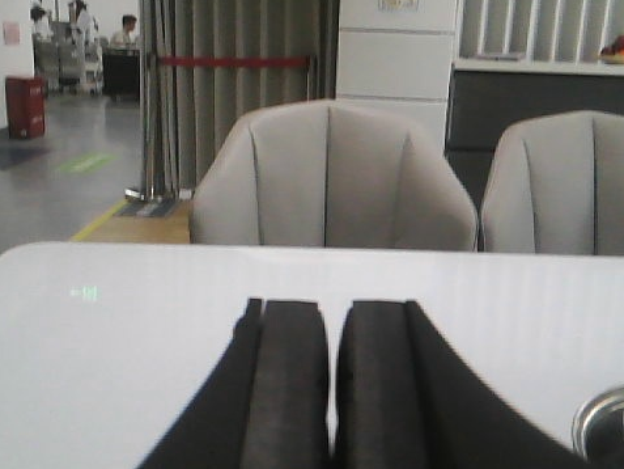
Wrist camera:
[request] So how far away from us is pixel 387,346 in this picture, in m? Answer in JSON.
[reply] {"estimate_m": 0.099}
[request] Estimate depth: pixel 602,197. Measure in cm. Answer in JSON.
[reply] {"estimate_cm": 117.2}
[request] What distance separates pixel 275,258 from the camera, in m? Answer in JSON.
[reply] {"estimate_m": 0.844}
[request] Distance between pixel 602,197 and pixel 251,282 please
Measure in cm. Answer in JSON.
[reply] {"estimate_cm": 74.3}
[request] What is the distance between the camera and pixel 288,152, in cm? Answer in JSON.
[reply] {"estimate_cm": 114.0}
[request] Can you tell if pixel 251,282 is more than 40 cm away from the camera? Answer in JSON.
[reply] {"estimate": true}
